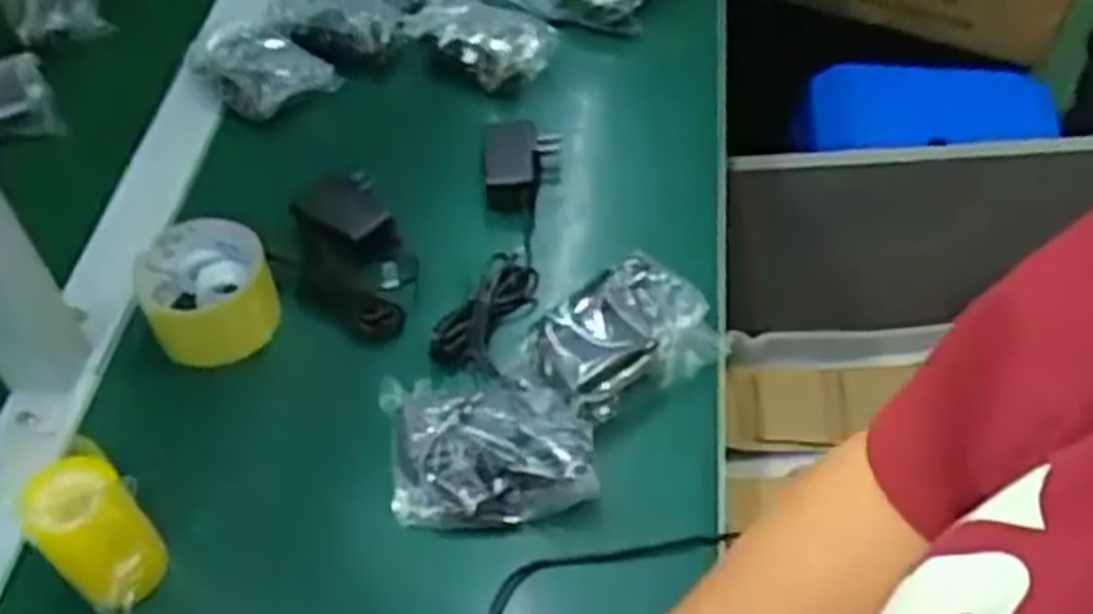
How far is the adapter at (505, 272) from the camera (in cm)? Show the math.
Edge pixels: (529, 120), (464, 368)
Actual size ≈ 18.3 cm
Apparent size = √((529 − 464)² + (368 − 120)²) = 256 px
Focal length ≈ 1050 px
Distance = focal length × actual size / apparent size = 1050 × 18.3 / 256 = 75.1 cm
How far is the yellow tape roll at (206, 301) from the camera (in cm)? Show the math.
Edge pixels: (206, 217), (206, 368)
Actual size ≈ 10.1 cm
Apparent size = 368 − 217 = 151 px
Distance = focal length × actual size / apparent size = 1050 × 10.1 / 151 = 70.2 cm
